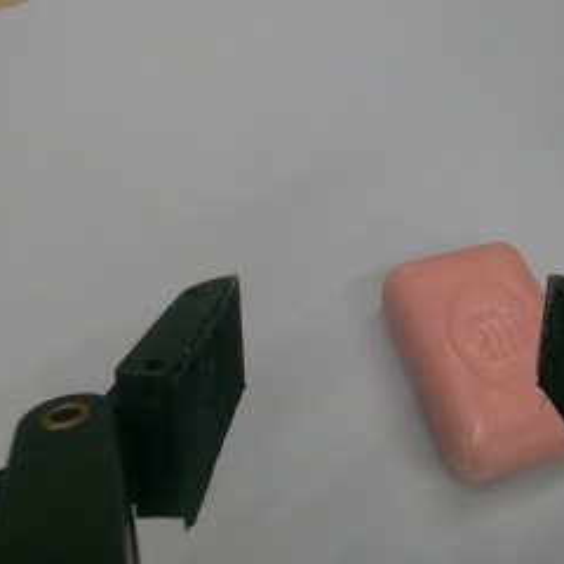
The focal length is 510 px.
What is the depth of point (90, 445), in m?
0.06
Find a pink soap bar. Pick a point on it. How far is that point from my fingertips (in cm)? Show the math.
Where the fingertips would meet: at (382, 316), depth ≈ 11.4 cm
Pink soap bar: at (464, 299), depth ≈ 17.4 cm
Forward = object depth - fingertip depth = 17.4 - 11.4 = 6.0 cm
Right of the fingertips ≈ 3.3 cm
Down from the fingertips ≈ -0.2 cm
Total distance = √(forward² + right² + down²) = √(6.0² + 3.3² + (-0.2)²) = 6.9 cm
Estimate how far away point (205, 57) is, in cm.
28.9
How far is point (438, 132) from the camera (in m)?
0.26
